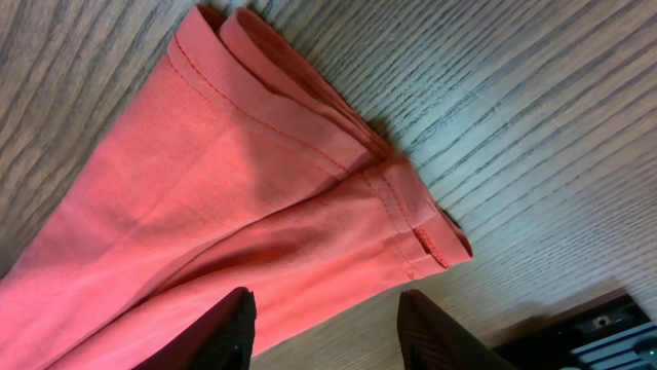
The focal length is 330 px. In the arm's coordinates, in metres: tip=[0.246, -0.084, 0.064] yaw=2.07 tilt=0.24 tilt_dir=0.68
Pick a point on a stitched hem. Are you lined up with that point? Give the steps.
Stitched hem: at (307, 144)
Where the gripper would land: (320, 173)
Error right in the image ≈ -0.006 m
Error up in the image ≈ 0.015 m
Image right, in the arm's axes = (cos(yaw), sin(yaw)) = (cos(2.07), sin(2.07)) = (-0.479, 0.878)
Image up, in the arm's axes = (-sin(yaw), cos(yaw)) = (-0.878, -0.479)
Move = error right · image right + error up · image up = -0.006 · (-0.479, 0.878) + 0.015 · (-0.878, -0.479) = (-0.010, -0.012) m
New position = tip + move = (0.246, -0.084) + (-0.010, -0.012) = (0.236, -0.096) m
Distance to move = √((-0.010)² + (-0.012)²) = 0.016 m
Lined up (within 0.02 m)? 0.016 < 0.02, so yes
